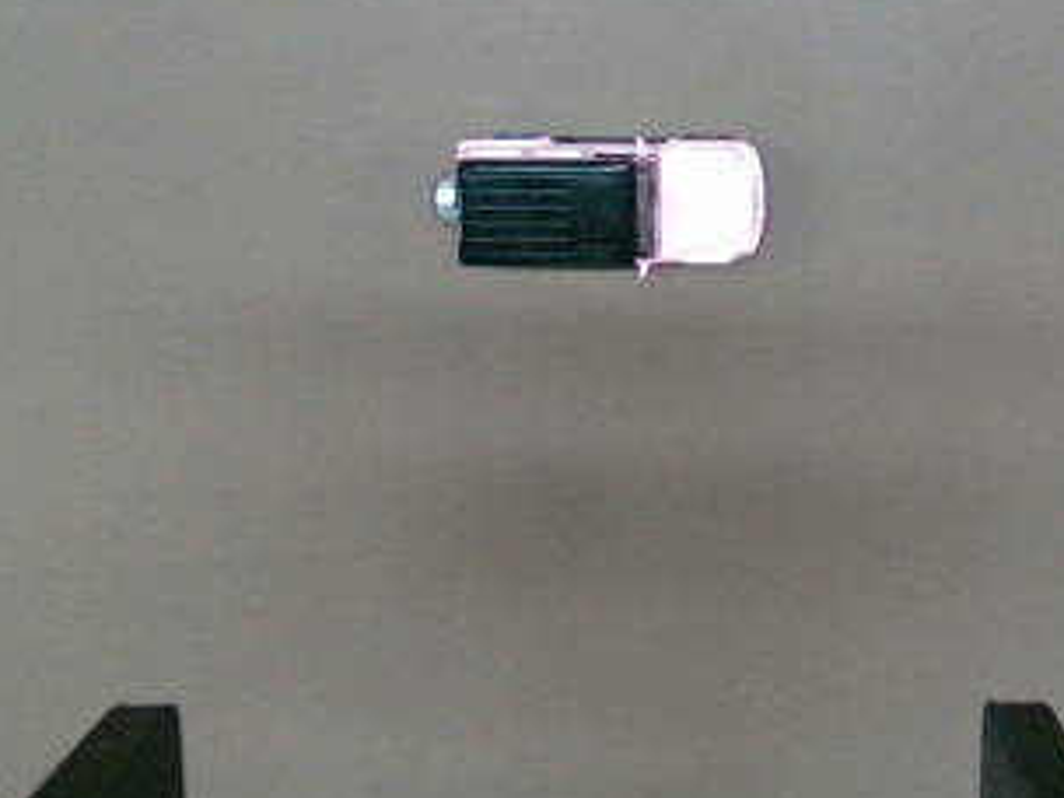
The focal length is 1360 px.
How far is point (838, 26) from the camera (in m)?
0.566
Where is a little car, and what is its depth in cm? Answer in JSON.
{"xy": [533, 201], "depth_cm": 53.1}
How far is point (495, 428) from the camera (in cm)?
59.7
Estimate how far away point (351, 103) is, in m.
0.578
